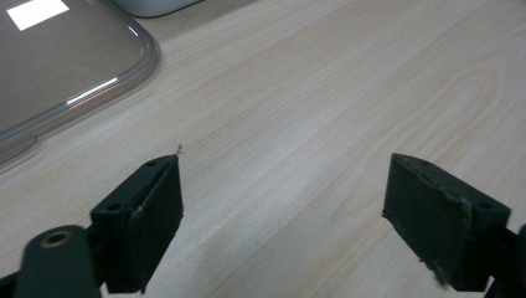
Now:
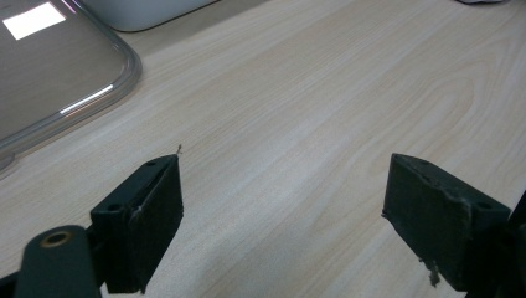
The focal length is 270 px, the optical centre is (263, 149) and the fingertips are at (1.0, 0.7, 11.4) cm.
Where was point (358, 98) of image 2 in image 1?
[379, 87]
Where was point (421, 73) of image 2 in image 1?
[443, 64]
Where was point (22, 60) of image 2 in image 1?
[41, 43]
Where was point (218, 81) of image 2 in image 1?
[238, 68]
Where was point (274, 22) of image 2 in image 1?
[292, 10]
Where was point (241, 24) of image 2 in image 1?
[258, 11]
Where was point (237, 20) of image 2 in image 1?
[255, 7]
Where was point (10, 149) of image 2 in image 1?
[32, 131]
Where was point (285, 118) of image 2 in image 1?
[306, 106]
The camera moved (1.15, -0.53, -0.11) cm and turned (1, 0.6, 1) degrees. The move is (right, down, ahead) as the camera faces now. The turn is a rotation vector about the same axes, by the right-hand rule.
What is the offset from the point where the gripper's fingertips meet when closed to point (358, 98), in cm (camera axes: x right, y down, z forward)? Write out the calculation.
In image 1: (379, 87)
Lens distortion: small
Corrected for the turn = (379, 87) rotated by (-1, -0.6, -1) degrees = (374, 90)
Disparity in x = 374 - 358 = 16 px
Pixels from centre = 374 - 263 = 111 px
Depth = (focal length * move right - pixels from centre * move ahead) / disparity = (270 * 1.15 - 111 * (-0.11)) / 16 = (310.5 - (-12.21)) / 16 = 322.71 / 16 = 20.2 cm
Right of the camera = (x - centre x) * depth / focal length = (358 - 263) * 20.2 / 270 = 7.1 cm
Down from the camera = (y - centre y) * depth / focal length = (98 - 149) * 20.2 / 270 = -3.8 cm
Offset = (right, down, depth) - fingertips = (7.1, -3.8, 20.2) - (1.0, 0.7, 11.4) = (6.1, -4.5, 8.8) cm
If I closed now, would that point be between the fingertips? no
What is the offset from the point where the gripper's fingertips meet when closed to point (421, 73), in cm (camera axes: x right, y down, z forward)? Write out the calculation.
In image 1: (443, 64)
Lens distortion: small
Corrected for the turn = (443, 64) rotated by (-1, -0.6, -1) degrees = (437, 67)
Disparity in x = 437 - 421 = 16 px
Pixels from centre = 437 - 263 = 174 px
Depth = (focal length * move right - pixels from centre * move ahead) / disparity = (270 * 1.15 - 174 * (-0.11)) / 16 = (310.5 - (-19.14)) / 16 = 329.64 / 16 = 20.6 cm
Right of the camera = (x - centre x) * depth / focal length = (421 - 263) * 20.6 / 270 = 12.1 cm
Down from the camera = (y - centre y) * depth / focal length = (73 - 149) * 20.6 / 270 = -5.8 cm
Offset = (right, down, depth) - fingertips = (12.1, -5.8, 20.6) - (1.0, 0.7, 11.4) = (11.1, -6.5, 9.2) cm
If I closed now, would that point be between the fingertips? no
